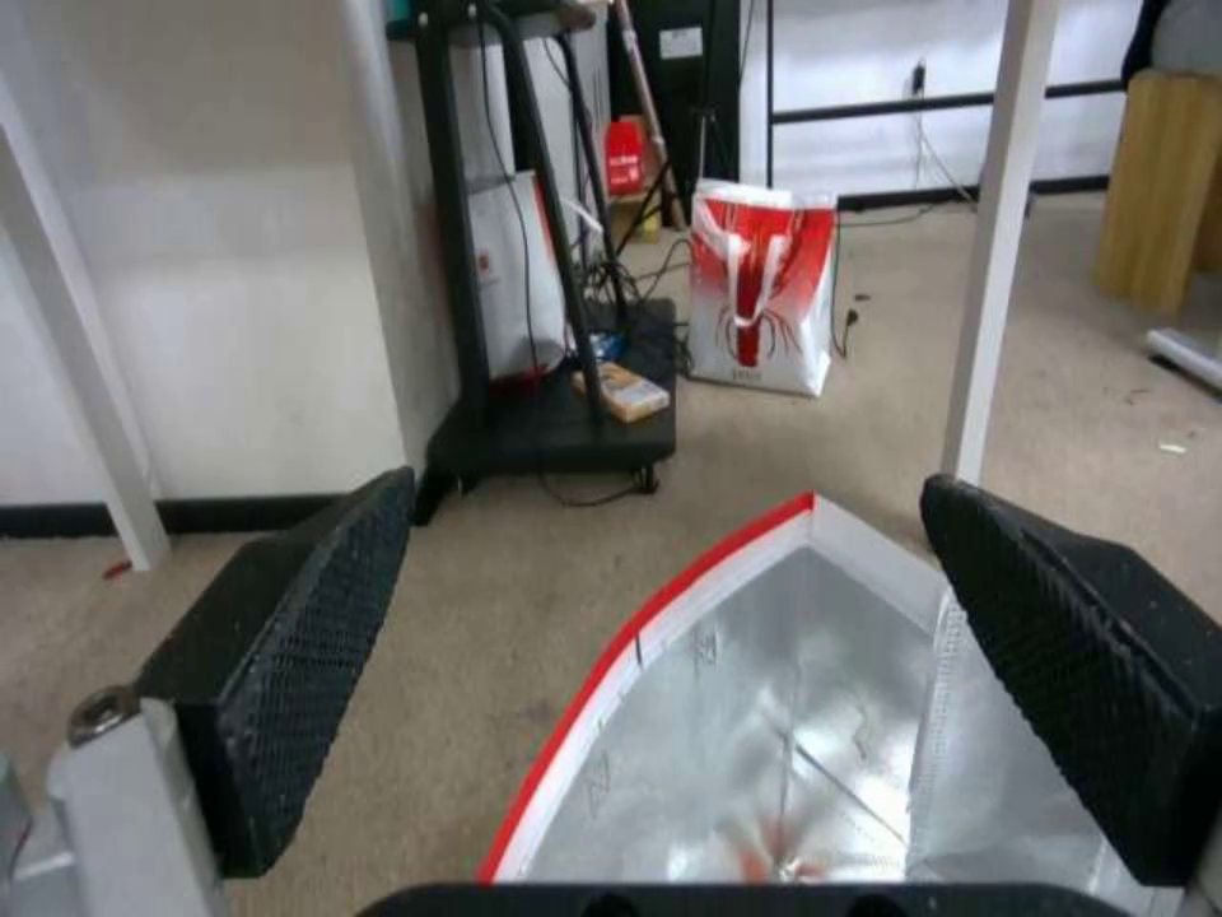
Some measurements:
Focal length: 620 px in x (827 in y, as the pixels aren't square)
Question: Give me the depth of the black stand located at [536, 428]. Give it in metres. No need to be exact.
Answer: 1.03 m

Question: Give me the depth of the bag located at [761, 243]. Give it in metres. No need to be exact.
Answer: 1.16 m

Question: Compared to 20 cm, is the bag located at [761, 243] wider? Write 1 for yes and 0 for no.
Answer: 1

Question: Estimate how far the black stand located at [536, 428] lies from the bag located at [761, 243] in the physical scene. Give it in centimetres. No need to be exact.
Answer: 51 cm

